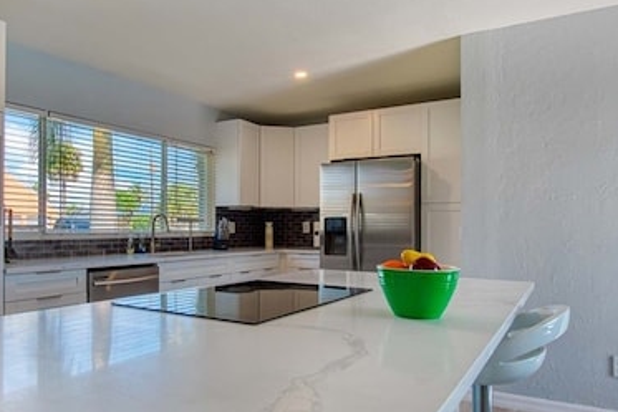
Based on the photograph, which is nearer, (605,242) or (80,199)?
(605,242)

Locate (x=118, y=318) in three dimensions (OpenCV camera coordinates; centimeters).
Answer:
(-49, 29, 119)

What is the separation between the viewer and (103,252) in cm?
368

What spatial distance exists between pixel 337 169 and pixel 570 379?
224cm

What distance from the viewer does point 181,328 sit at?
108 centimetres

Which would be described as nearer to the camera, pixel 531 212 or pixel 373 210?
pixel 531 212

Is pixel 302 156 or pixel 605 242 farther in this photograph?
pixel 302 156

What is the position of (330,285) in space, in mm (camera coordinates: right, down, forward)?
(77, 314, 1880)

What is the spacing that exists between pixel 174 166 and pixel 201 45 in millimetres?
1483

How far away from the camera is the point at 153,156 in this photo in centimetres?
415

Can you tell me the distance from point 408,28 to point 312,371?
2681 mm

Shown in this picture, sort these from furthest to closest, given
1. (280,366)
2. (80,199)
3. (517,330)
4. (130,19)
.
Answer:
(80,199) > (130,19) > (517,330) > (280,366)

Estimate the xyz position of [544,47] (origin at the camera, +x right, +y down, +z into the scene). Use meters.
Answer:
(1.36, -0.92, 3.05)

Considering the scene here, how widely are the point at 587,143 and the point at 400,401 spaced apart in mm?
2738

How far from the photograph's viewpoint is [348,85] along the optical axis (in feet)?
13.6

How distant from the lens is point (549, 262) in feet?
9.75

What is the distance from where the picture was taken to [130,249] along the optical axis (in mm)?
3819

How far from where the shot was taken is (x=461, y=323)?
4.03 feet

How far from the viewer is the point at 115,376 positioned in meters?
0.72

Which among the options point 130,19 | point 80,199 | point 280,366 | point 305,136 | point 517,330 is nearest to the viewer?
point 280,366

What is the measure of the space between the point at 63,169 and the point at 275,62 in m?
1.74

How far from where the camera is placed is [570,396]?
114 inches

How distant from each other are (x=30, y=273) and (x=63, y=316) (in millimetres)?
1581
